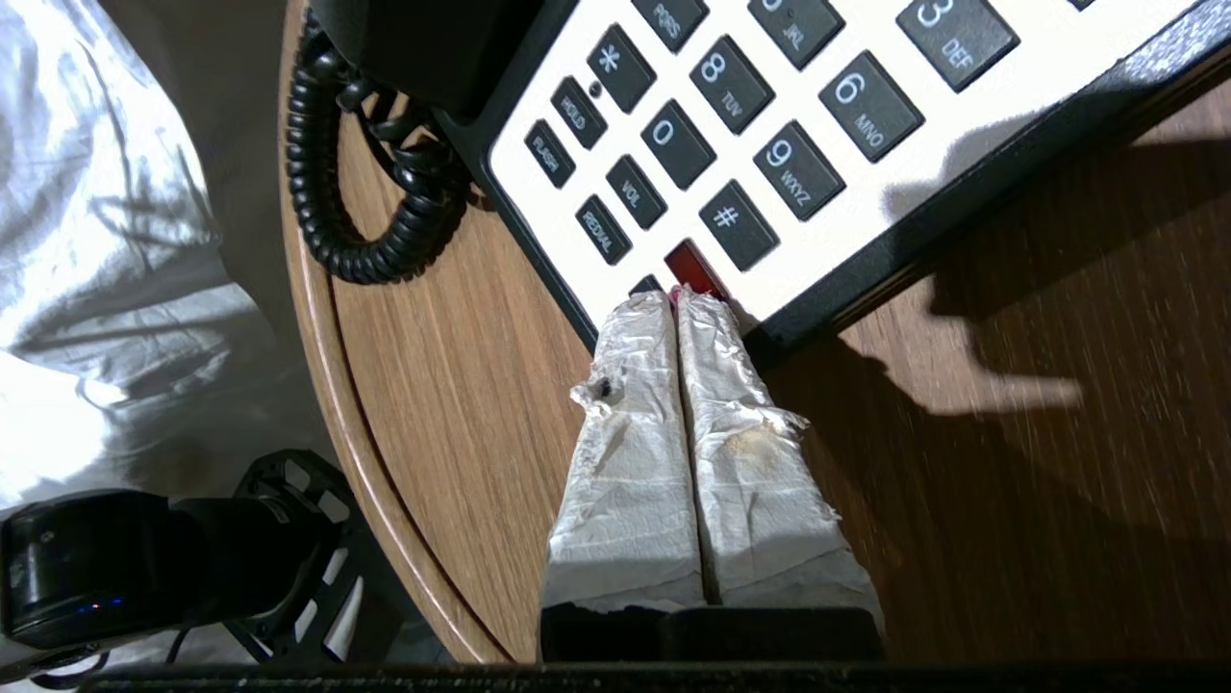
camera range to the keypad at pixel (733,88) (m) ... 0.11
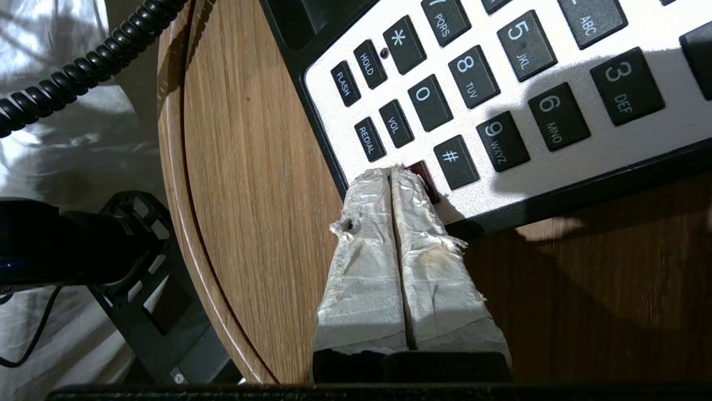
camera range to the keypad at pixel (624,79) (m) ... 0.08
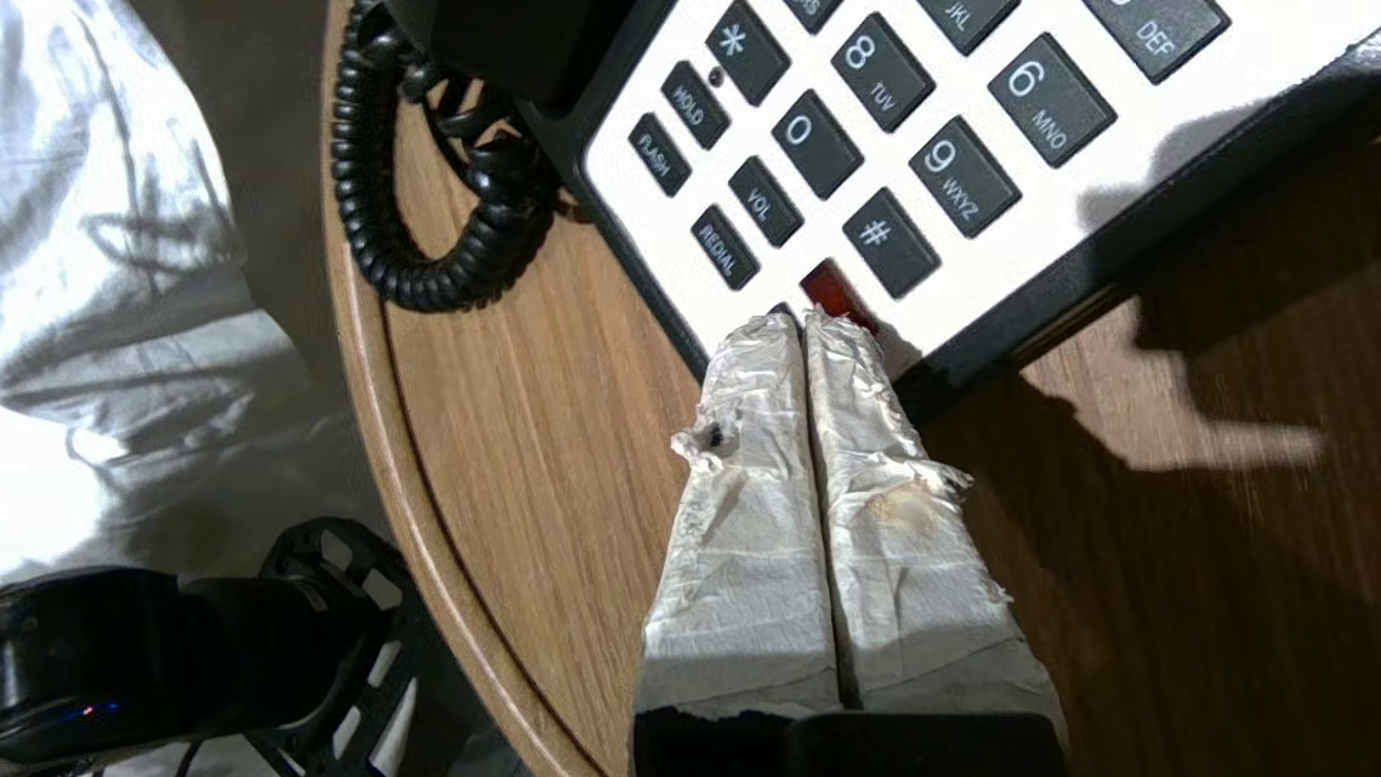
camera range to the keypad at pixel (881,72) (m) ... 0.11
